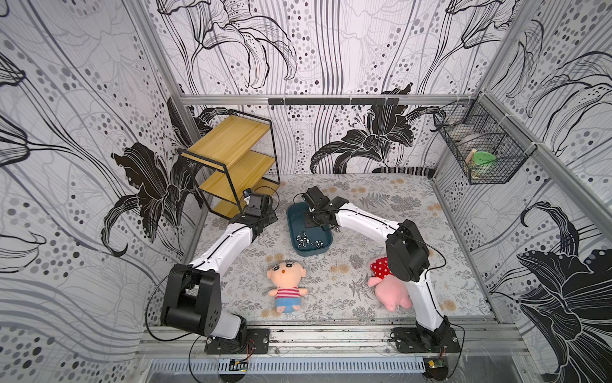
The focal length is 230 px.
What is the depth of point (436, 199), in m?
1.131
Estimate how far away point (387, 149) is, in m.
1.167
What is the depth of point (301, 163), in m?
1.229
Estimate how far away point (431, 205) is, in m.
1.112
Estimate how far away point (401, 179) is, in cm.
121.8
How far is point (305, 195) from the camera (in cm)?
77.0
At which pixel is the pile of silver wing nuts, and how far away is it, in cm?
(302, 241), 97.9 cm
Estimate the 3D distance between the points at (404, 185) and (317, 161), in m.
0.460
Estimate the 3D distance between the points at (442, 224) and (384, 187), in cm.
30.9
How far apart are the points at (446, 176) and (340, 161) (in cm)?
54.3
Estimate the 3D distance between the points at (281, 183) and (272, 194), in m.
0.080
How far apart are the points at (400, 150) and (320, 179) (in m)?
0.430
